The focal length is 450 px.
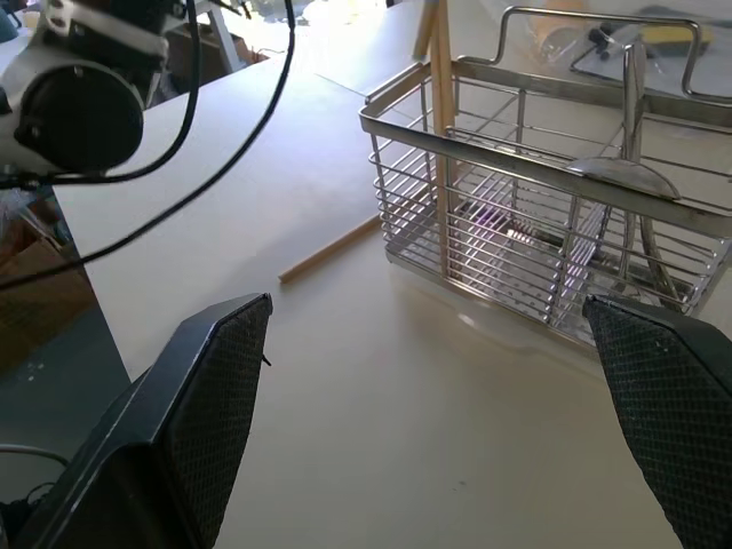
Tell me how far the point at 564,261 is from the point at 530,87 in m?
0.101

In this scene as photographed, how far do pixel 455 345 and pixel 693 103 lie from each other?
7.59 inches

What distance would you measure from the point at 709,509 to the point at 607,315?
38 millimetres

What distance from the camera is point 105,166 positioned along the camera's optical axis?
10.62 inches

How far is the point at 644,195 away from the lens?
0.605 feet

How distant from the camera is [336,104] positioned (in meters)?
0.608

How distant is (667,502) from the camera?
0.073m

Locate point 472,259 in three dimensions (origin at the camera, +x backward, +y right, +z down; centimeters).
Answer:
(-32.9, 8.2, -1.1)

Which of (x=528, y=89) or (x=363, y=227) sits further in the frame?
(x=363, y=227)

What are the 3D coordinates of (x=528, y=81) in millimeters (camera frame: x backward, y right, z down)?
(-253, 96, -109)

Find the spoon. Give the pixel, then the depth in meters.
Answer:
(625, 173), 0.188 meters

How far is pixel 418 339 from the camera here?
32.5 cm

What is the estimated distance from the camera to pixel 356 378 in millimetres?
311

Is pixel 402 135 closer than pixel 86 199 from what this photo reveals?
Yes

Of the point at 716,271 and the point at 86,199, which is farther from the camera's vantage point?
the point at 86,199

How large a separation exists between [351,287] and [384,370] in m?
0.085

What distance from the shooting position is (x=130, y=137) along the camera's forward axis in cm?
27.1

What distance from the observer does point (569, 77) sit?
514mm
